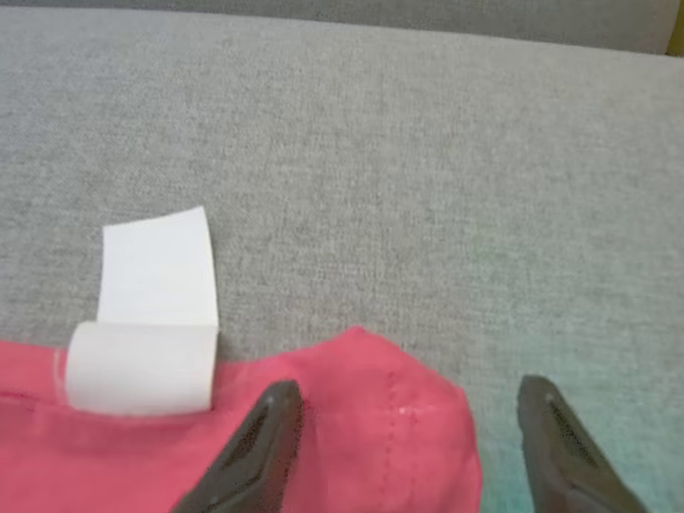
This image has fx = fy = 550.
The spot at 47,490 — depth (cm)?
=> 10.2 cm
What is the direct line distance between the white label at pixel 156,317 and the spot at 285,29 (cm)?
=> 12.5 cm
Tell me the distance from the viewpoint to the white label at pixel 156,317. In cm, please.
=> 12.7 cm
